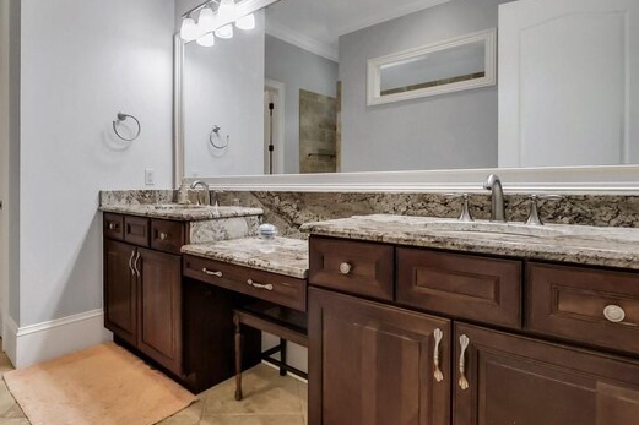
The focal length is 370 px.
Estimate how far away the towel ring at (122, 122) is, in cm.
260.2
